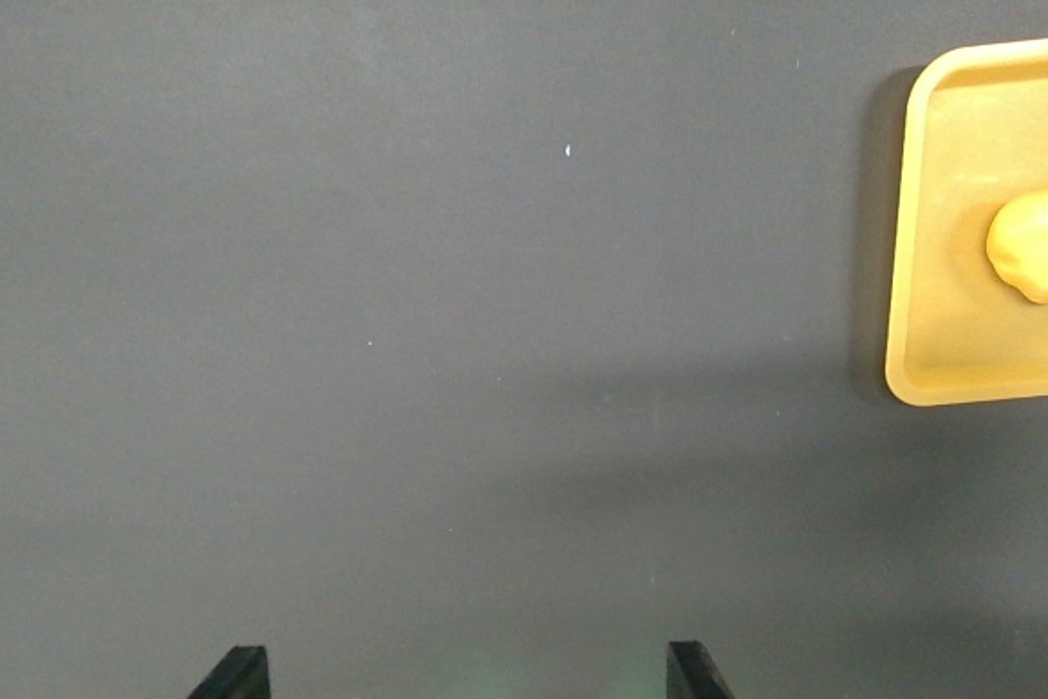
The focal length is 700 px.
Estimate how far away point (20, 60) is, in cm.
50.7
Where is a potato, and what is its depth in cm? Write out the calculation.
Pixel: (1041, 246)
Edges: (1036, 192), (1036, 302)
Size in pixels = 302 − 192 = 110 px
True size ≈ 8.1 cm
Depth = focal length × true size ÷ size in pixels = 700 × 8.1 ÷ 110 = 51.5 cm
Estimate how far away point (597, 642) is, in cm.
67.1
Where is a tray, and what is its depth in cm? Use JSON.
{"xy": [917, 257], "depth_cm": 54.9}
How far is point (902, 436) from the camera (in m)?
0.603
